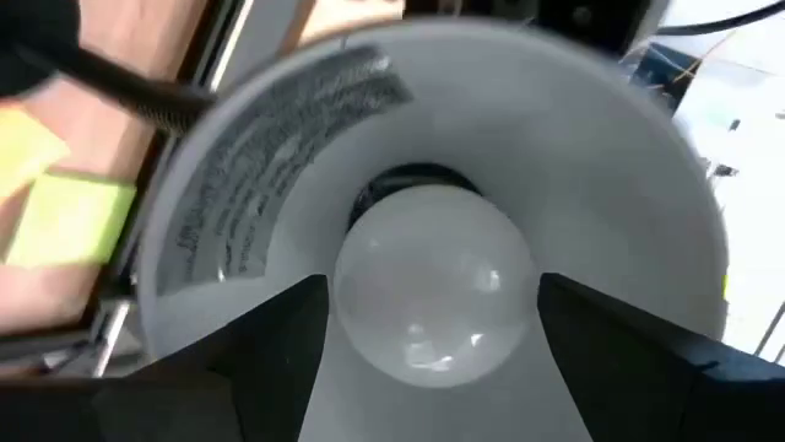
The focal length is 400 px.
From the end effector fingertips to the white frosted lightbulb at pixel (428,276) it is 5mm.
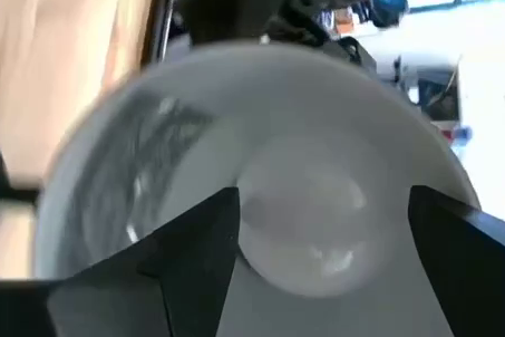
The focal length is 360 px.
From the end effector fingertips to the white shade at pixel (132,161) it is 65mm.
